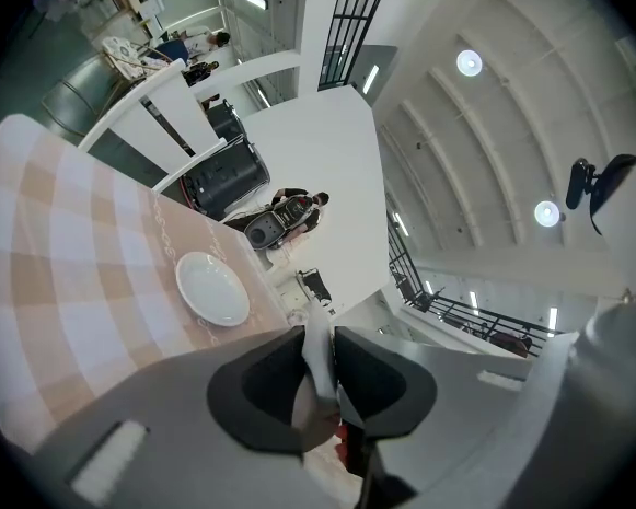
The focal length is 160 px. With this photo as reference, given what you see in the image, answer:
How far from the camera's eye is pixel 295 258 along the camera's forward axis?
97.77 inches

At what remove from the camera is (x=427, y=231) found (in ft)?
19.429

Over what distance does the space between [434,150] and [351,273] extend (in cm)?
476.0

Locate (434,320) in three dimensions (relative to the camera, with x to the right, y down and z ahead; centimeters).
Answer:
(277.5, 161.0, 334.1)

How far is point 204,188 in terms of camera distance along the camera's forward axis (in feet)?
5.299

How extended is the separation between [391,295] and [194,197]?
16.086 ft

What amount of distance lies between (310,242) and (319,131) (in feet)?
6.471

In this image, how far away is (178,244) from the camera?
0.199 metres

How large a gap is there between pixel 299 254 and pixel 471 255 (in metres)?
5.896

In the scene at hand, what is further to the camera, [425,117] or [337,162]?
[425,117]

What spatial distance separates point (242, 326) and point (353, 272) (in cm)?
257.6

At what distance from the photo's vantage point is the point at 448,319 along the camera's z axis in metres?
3.440

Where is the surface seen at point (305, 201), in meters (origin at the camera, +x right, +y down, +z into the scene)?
(-0.135, -0.582, 1.769)

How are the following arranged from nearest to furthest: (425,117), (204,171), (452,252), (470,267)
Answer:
(204,171) → (425,117) → (470,267) → (452,252)

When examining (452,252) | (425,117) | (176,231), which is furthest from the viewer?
(452,252)

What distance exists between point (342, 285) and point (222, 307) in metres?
2.553

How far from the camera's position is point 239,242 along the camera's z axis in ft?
1.641

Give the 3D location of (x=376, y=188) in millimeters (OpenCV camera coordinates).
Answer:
(1052, -1193, 2767)

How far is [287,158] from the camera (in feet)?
7.885

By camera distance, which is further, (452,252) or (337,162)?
(452,252)

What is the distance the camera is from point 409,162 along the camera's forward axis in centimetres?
503.3

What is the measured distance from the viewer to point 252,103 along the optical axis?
3381 millimetres

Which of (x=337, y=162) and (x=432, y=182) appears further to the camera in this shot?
(x=432, y=182)
